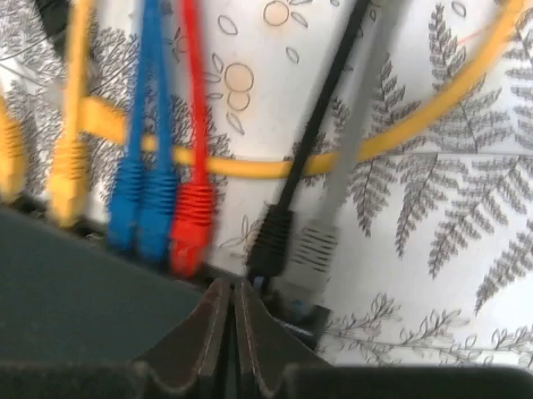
gripper aperture needed for the red plug @ (191, 234)? 1.5 centimetres.
